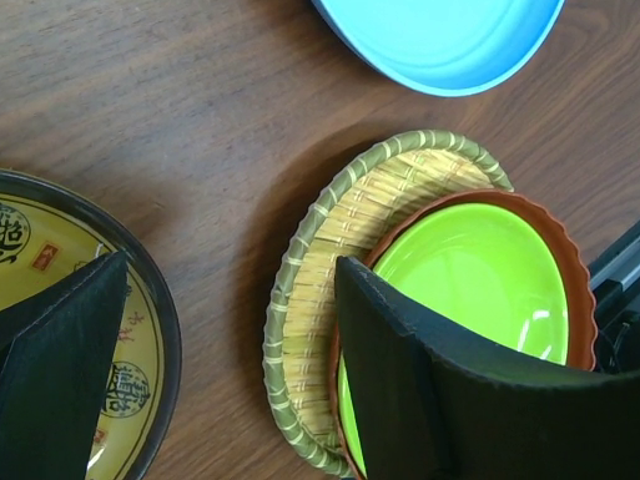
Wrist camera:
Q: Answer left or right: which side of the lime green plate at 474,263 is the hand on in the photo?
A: left
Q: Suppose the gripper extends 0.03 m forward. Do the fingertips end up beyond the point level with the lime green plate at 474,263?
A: no
